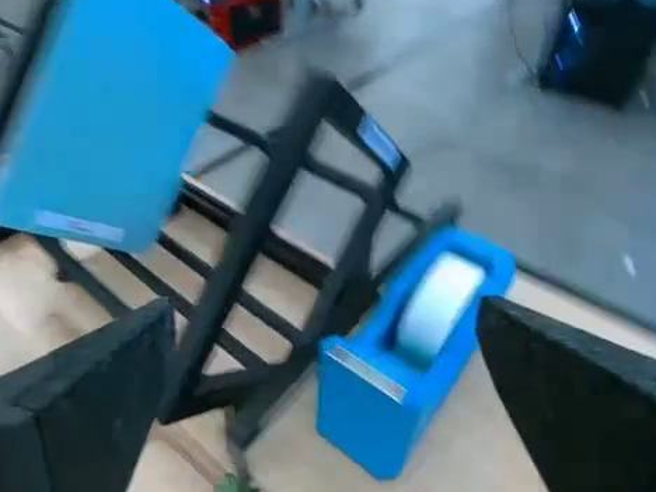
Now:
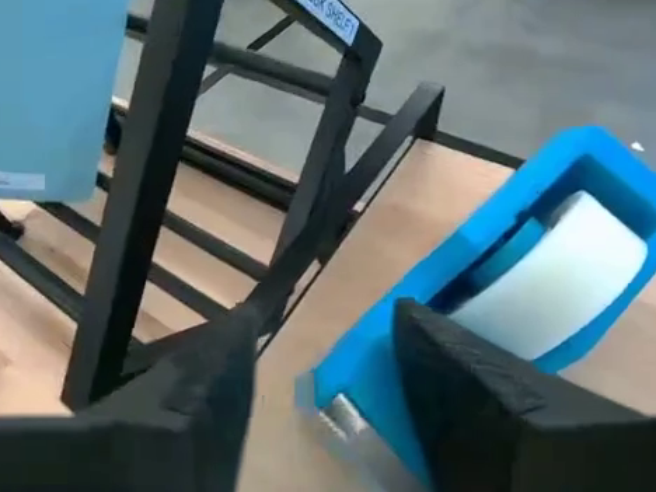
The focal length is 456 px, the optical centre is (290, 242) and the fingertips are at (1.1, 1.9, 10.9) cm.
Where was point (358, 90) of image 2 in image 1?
[391, 198]
